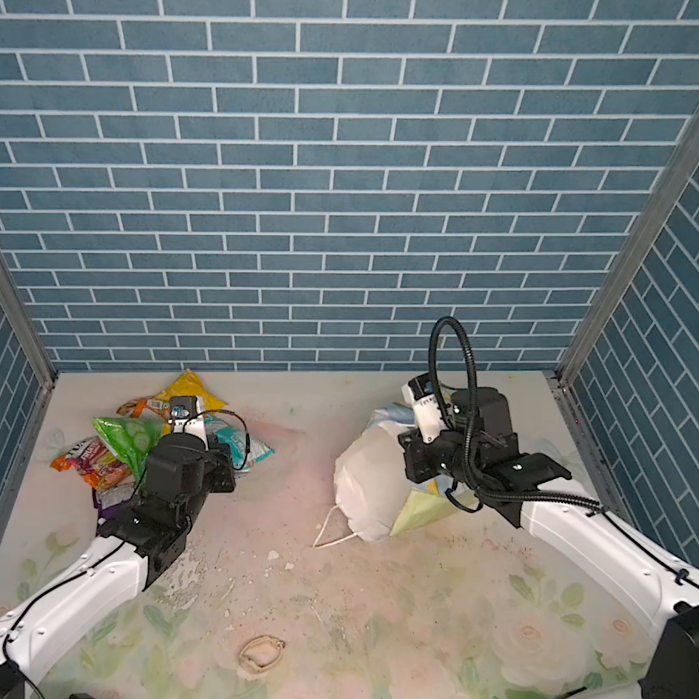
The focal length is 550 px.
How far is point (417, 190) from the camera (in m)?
0.957
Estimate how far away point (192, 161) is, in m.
0.915
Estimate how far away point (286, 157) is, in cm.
90.9
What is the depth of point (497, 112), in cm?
85.8
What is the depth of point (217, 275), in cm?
109.1
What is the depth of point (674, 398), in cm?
93.5
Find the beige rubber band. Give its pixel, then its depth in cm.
(243, 661), 82.6 cm
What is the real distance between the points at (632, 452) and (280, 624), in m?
0.753
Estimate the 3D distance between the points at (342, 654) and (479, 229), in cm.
78.6
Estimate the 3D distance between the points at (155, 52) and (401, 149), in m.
0.406
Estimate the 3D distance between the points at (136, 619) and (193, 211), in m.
0.715
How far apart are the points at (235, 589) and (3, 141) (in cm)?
83.5
